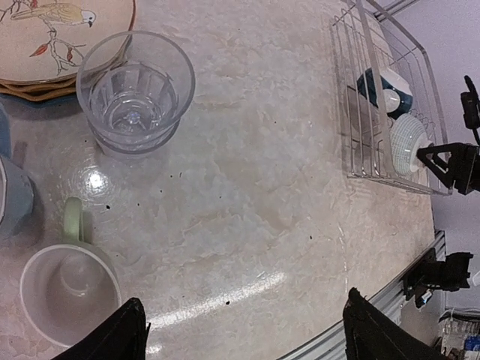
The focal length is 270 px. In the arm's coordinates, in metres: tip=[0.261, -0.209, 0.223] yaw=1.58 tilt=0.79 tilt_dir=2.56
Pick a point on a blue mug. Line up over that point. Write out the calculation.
Blue mug: pixel (16, 185)
Where the gripper would land: (150, 258)
Offset right in the image ≈ -0.127 m
Offset up in the image ≈ 0.060 m
Image right, in the arm's axes = (cos(yaw), sin(yaw)) = (cos(1.58), sin(1.58)) = (-0.009, 1.000)
Image up, in the arm's axes = (-sin(yaw), cos(yaw)) = (-1.000, -0.009)
Move = offset right * image right + offset up * image up = -0.127 * (-0.009, 1.000) + 0.060 * (-1.000, -0.009) = (-0.059, -0.128) m
Goal = tip + move = (0.261, -0.209) + (-0.059, -0.128) = (0.202, -0.337) m
Length of the move = sqrt((-0.059)^2 + (-0.128)^2) = 0.141 m
Lined up already (within 0.02 m)? 0.141 >= 0.02, so no
